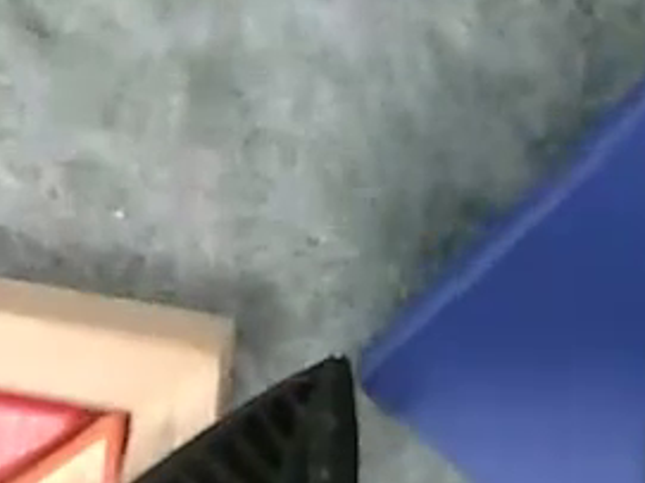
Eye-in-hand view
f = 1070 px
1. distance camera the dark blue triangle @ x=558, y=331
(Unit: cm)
12.1 centimetres
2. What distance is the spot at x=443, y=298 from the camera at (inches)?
4.8 inches
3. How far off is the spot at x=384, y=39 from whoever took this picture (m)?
0.123 metres
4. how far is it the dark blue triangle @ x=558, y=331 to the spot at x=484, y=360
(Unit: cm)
0.9 centimetres
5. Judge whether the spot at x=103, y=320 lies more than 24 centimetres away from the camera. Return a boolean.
False
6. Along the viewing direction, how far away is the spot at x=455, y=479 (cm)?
13.8 centimetres
